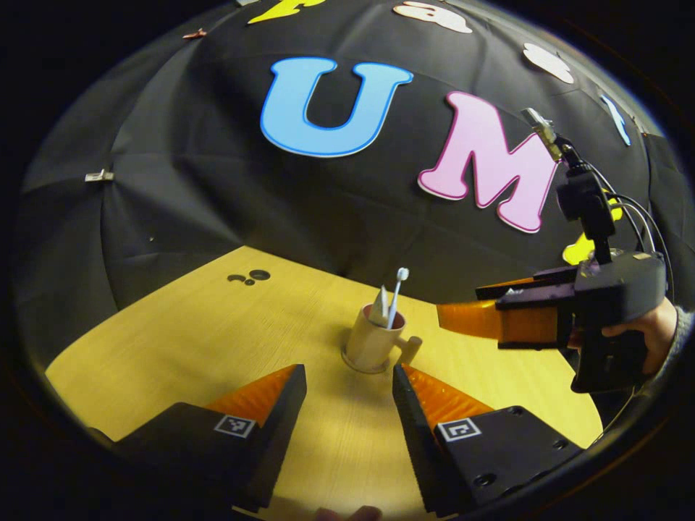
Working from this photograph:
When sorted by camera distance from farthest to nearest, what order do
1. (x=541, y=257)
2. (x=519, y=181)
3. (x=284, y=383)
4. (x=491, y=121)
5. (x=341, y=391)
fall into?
(x=541, y=257)
(x=519, y=181)
(x=491, y=121)
(x=341, y=391)
(x=284, y=383)

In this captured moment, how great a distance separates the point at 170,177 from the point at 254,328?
543 mm

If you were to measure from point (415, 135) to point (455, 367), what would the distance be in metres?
0.568

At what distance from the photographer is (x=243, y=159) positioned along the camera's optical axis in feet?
1.609

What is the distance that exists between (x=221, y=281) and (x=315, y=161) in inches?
14.60

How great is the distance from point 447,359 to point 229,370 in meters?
0.420

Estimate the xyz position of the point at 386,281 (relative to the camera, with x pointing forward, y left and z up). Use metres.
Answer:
(0.655, -0.111, -0.070)

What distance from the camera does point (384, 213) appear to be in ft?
1.714

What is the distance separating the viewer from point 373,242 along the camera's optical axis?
581 millimetres

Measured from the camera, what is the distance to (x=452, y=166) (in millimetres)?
434

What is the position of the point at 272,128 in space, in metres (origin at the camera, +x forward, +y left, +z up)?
(0.440, 0.177, 0.351)

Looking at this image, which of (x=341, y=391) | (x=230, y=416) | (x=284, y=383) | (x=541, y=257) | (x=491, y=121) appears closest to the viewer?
(x=230, y=416)

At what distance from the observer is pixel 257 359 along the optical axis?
1.021 ft

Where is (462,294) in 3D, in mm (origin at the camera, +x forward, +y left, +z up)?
(612, -338, -113)

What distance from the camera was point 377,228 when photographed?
0.551 metres

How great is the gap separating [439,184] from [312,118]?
0.330m

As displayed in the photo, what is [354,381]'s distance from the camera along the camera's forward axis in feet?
1.065

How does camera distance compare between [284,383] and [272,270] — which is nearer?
[284,383]

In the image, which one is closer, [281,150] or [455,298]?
[281,150]

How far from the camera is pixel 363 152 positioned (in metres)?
0.452

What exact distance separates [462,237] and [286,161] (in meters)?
0.471

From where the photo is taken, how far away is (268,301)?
46.0cm

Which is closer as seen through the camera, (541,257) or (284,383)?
(284,383)
